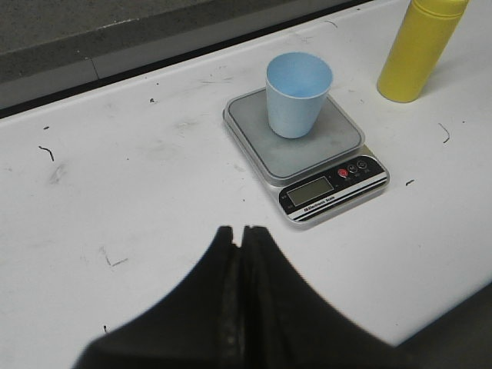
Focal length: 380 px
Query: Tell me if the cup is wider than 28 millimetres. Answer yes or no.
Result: Yes.
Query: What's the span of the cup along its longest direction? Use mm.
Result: ~98 millimetres.
